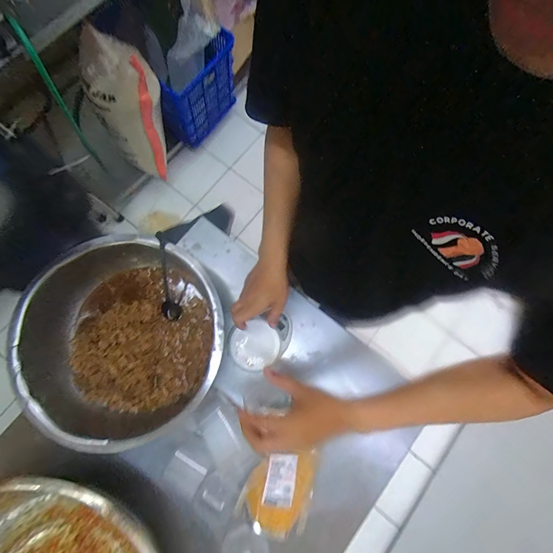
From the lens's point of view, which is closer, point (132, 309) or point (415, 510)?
point (132, 309)

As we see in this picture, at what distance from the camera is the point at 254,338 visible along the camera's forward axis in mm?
617

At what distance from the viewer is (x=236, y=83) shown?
1512 mm

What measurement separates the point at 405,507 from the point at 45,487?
148.0 cm

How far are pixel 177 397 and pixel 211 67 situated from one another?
1.387m

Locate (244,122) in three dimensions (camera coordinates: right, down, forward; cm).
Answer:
(-18.4, -87.2, 161.3)

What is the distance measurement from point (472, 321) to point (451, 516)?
3.916 ft

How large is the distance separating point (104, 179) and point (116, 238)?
109.6cm

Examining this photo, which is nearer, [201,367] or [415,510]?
[201,367]

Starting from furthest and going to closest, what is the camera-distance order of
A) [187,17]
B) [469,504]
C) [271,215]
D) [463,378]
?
[469,504]
[187,17]
[271,215]
[463,378]

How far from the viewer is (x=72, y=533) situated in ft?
1.835

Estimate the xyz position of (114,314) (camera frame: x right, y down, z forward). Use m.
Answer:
(-0.337, 0.078, 0.589)

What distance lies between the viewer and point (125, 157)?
1341 millimetres

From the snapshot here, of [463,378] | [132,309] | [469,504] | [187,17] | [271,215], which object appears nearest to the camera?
[463,378]

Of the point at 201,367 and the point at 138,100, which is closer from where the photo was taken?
the point at 201,367

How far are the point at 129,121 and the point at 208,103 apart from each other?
1.337 feet

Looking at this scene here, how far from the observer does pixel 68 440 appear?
490 millimetres

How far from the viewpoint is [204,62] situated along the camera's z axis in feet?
4.126

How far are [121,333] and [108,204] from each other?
3.643 ft

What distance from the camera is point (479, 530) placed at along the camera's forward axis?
1134 millimetres

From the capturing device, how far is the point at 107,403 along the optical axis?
0.573 metres

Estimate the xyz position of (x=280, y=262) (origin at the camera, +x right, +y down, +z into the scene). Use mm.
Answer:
(7, -24, 493)

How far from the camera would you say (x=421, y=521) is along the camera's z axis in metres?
1.264
